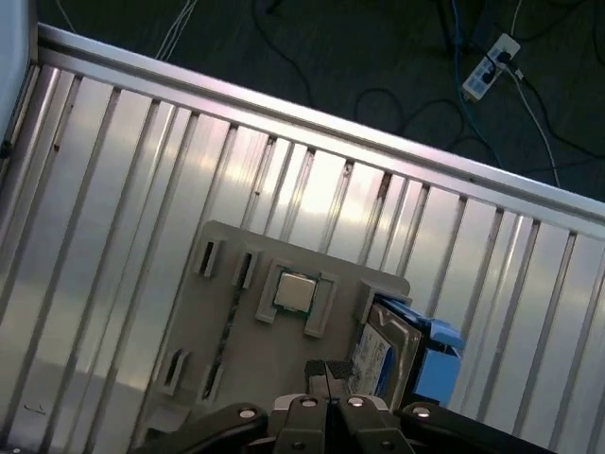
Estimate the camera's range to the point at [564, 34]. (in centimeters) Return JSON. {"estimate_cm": 125.7}
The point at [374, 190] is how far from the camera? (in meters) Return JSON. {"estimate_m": 0.372}
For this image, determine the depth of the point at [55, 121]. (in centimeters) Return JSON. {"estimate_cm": 36.2}
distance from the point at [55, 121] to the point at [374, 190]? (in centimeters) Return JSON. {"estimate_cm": 32.1}
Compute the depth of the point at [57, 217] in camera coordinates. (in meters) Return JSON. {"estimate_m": 0.360}
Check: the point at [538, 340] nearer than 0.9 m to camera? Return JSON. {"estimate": true}
